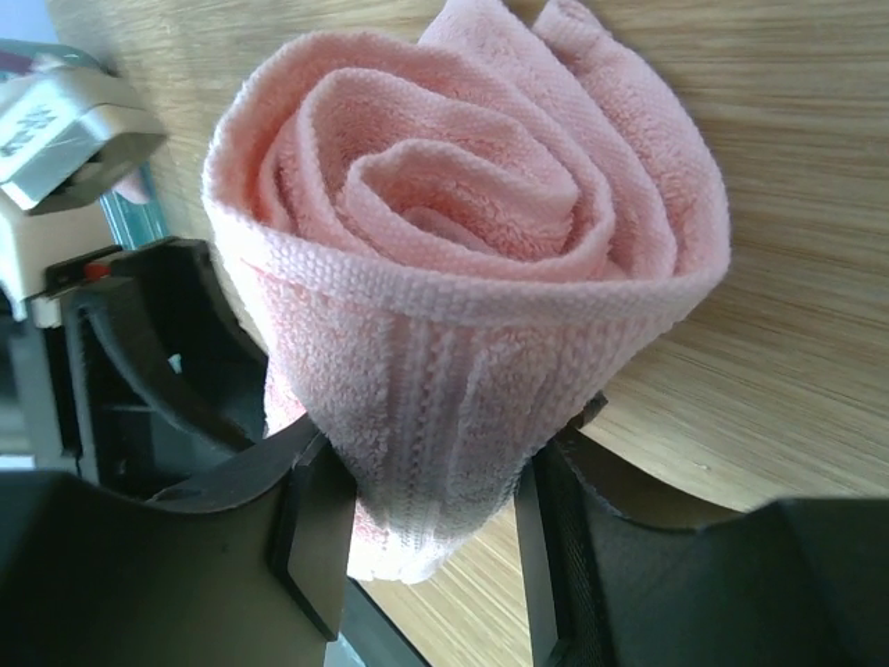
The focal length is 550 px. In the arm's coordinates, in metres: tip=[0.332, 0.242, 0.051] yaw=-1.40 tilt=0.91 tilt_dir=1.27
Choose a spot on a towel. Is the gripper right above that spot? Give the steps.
Towel: pixel (464, 216)
Going straight down, the gripper lands at: (531, 351)
Error right in the image ≈ 0.027 m (as if seen from straight overhead; perspective puts the point's pixel left of the landing spot)
Error up in the image ≈ 0.060 m
Image right, in the arm's axes = (cos(yaw), sin(yaw)) = (cos(-1.40), sin(-1.40)) = (0.170, -0.985)
Image up, in the arm's axes = (-sin(yaw), cos(yaw)) = (0.985, 0.170)
Move = error right × image right + error up × image up = 0.027 × (0.170, -0.985) + 0.060 × (0.985, 0.170) = (0.064, -0.016) m
Target = tip + move = (0.332, 0.242) + (0.064, -0.016) = (0.396, 0.226) m
Distance to move = √(0.064² + (-0.016)²) = 0.066 m
Lined up (within 0.02 m)? 0.066 ≥ 0.02, so no
